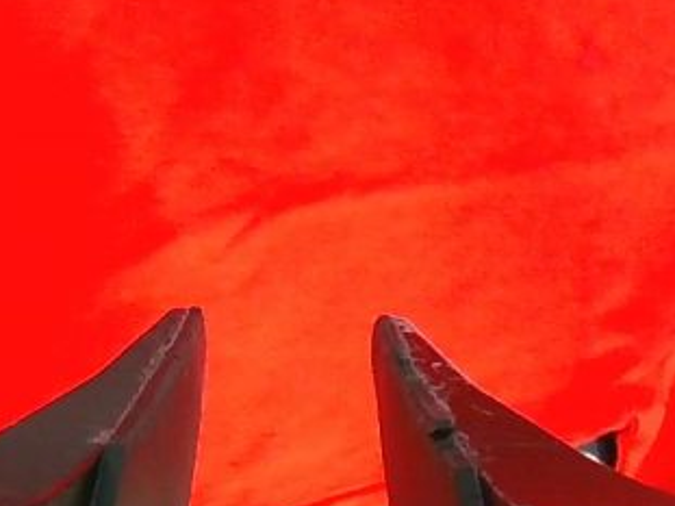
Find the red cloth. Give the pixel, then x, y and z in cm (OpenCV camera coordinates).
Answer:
(252, 24), at (-2.3, -6.2, 22.9)

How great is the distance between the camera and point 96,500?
76 millimetres

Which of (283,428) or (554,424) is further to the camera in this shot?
(554,424)

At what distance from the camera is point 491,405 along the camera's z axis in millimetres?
102

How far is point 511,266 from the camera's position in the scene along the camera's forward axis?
0.283m

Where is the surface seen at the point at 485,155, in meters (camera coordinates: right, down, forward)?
(0.047, -0.031, 0.272)

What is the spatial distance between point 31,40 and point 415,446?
15.2 cm

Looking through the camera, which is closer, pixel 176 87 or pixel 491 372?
pixel 176 87

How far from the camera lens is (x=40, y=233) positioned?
0.693ft

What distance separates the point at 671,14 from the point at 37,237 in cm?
22.7

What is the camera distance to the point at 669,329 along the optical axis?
316mm

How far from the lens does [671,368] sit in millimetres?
320

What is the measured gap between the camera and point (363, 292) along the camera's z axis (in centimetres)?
25.9

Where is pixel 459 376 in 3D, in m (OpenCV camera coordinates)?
(0.016, 0.016, 0.111)

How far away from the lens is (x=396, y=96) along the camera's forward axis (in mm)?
254

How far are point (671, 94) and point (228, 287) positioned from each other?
0.177 meters

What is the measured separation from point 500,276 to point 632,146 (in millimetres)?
70

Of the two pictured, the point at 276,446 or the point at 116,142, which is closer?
the point at 116,142
